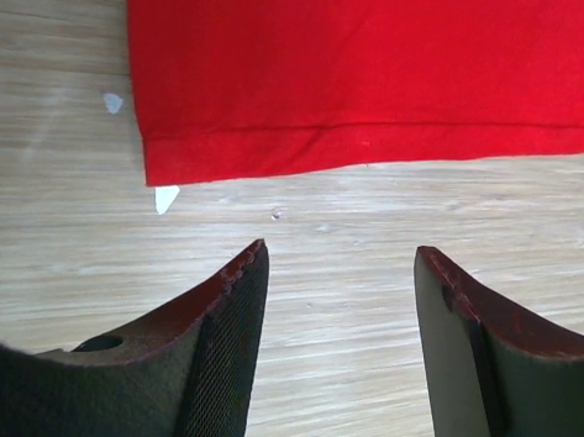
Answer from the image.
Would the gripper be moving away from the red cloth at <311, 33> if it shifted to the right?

Yes

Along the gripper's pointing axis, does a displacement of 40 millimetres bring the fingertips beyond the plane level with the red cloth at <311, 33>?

No

